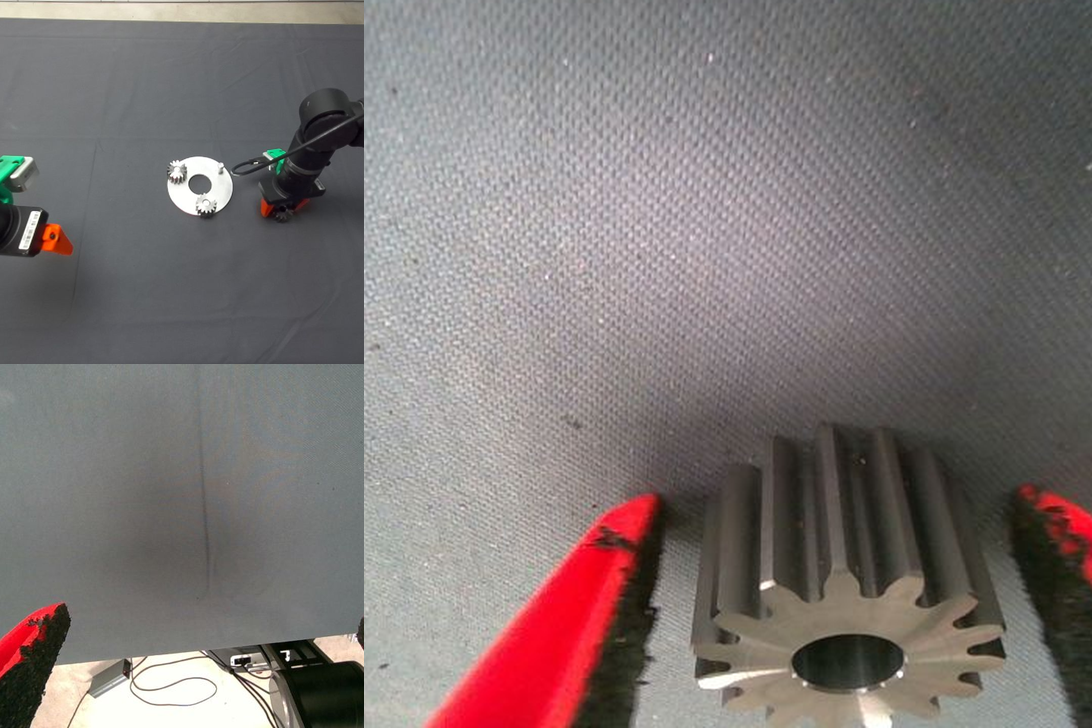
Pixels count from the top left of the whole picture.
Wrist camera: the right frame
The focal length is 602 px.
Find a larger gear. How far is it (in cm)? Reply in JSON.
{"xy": [841, 594], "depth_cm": 7.0}
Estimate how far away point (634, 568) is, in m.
0.076
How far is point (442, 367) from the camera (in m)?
0.079
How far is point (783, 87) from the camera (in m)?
0.063
